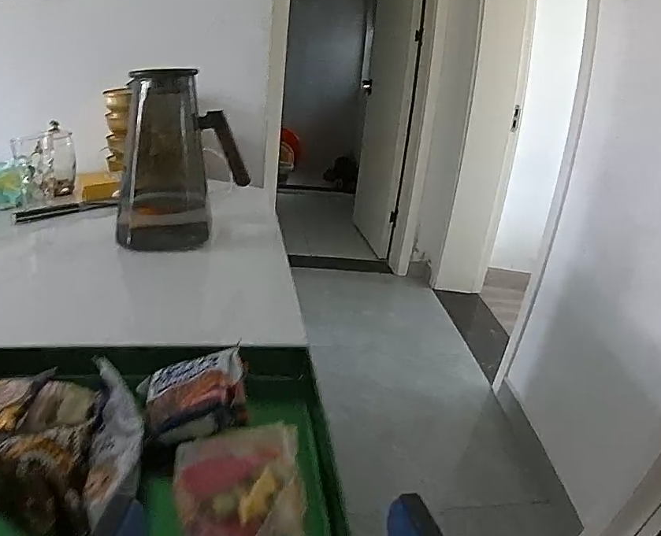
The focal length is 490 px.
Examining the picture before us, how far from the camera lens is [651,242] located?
1045 mm

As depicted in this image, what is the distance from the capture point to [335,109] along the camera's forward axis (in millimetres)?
3922

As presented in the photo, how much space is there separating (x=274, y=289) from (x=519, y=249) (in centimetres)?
243.5

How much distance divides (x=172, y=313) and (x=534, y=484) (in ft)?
4.404

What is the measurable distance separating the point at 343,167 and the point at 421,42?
1819 millimetres

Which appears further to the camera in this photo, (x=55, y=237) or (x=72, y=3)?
(x=72, y=3)

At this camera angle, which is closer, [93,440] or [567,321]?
[93,440]

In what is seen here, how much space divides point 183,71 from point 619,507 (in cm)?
136.5

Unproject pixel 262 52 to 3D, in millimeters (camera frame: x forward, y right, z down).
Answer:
(945, -126, -462)

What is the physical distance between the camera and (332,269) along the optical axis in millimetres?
2566

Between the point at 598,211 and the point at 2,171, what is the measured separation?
1467 mm

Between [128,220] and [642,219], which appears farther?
[642,219]

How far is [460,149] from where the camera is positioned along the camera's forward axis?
223.2 cm

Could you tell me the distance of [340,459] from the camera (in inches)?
53.15

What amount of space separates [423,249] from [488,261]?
0.355 meters

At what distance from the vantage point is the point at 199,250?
2.110 feet

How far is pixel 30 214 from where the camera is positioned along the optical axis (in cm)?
70.6

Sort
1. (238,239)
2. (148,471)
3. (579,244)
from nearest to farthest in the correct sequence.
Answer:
(148,471)
(238,239)
(579,244)

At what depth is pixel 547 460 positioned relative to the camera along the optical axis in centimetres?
137.0

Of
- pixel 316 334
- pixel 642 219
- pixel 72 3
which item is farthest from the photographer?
pixel 316 334

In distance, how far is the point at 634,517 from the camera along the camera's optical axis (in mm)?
1015

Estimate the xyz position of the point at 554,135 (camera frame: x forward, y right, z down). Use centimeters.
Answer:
(236.9, 121.1, -76.5)

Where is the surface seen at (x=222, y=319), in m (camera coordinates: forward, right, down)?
(0.489, -0.111, 0.052)
